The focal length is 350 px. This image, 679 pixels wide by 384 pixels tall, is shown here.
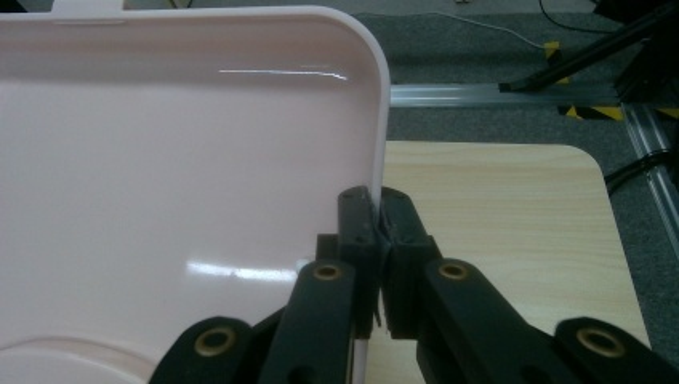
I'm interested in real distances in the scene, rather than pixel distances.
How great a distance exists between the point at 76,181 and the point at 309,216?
134 mm

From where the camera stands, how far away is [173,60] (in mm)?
173

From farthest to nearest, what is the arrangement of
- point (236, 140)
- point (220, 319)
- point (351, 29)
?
point (236, 140) → point (351, 29) → point (220, 319)

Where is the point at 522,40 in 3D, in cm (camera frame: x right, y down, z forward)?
(63.0, -52.0, 118.5)

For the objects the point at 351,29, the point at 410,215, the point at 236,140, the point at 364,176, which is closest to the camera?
the point at 410,215

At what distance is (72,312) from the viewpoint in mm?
179

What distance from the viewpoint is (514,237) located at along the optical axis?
0.855 feet

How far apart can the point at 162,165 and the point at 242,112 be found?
0.172ft

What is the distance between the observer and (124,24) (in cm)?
16.2

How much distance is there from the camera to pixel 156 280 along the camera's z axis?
0.578 feet

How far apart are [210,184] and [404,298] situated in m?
0.131

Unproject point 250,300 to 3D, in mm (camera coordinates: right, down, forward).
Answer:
(-42, 51, 166)

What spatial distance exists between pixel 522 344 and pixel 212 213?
15.5cm

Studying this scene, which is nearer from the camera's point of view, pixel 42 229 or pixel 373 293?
pixel 373 293

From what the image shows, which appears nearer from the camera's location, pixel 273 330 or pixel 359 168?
pixel 273 330

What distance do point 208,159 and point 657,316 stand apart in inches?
39.62

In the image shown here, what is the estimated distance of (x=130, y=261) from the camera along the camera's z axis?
0.181 metres

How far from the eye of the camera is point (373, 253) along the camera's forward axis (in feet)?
0.254

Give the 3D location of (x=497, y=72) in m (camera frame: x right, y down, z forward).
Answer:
(0.516, -0.391, 1.132)

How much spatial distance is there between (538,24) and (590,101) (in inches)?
14.24

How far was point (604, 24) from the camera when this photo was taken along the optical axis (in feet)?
3.862

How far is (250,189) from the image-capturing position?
0.173 m
